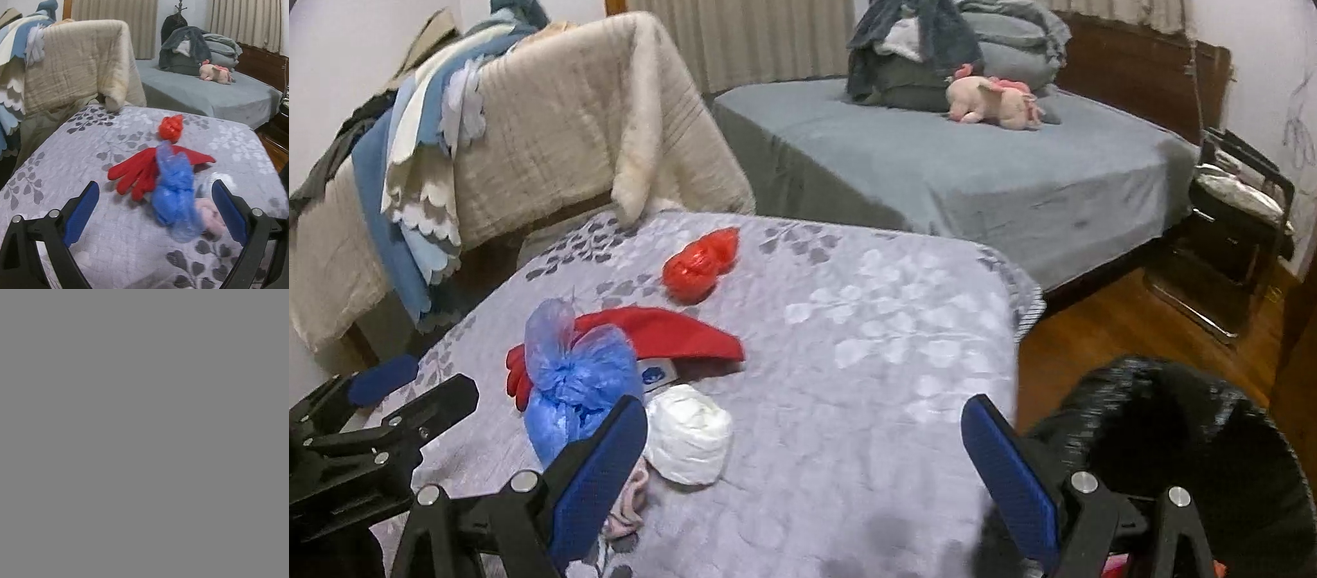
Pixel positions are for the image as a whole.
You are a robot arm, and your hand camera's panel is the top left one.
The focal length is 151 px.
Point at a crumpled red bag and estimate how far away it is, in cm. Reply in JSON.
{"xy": [172, 125], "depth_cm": 33.0}
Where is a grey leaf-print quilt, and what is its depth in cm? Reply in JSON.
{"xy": [96, 149], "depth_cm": 30.4}
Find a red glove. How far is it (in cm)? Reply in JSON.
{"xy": [136, 171], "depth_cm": 20.4}
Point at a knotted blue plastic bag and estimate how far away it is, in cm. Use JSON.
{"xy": [175, 193], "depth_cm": 18.2}
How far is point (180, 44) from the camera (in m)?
1.21
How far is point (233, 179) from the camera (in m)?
0.26
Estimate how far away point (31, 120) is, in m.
1.31
